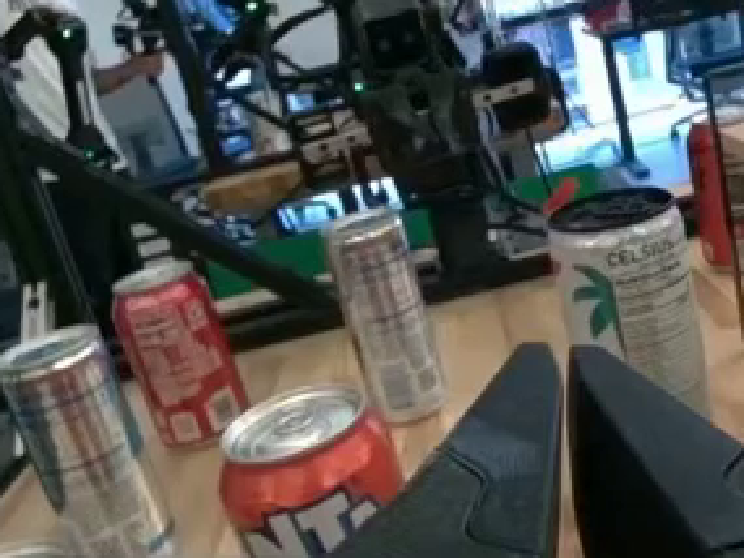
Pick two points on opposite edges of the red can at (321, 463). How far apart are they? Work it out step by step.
Physical span ≈ 6.4 cm
Opposite edges: (225, 512), (386, 431)
Apparent span = √((386 − 225)² + (512 − 431)²) = 180 px
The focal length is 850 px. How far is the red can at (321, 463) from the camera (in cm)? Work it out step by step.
Distance = focal length × physical span / apparent span = 850 × 6.4 / 180 = 30.2 cm
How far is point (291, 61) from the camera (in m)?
0.60
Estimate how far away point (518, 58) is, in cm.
61.7
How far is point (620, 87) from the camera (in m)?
3.72
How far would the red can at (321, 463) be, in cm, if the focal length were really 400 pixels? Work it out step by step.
Distance = focal length × physical span / apparent span = 400 × 6.4 / 180 = 14.2 cm
